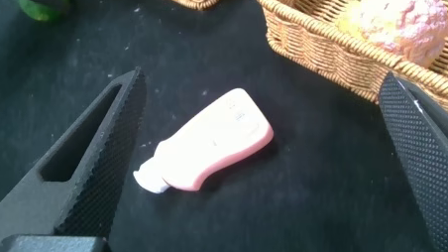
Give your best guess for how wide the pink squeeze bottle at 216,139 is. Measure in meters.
0.047 m
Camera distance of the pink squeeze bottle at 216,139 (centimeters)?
25.4 cm
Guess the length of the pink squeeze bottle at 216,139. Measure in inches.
4.4 in
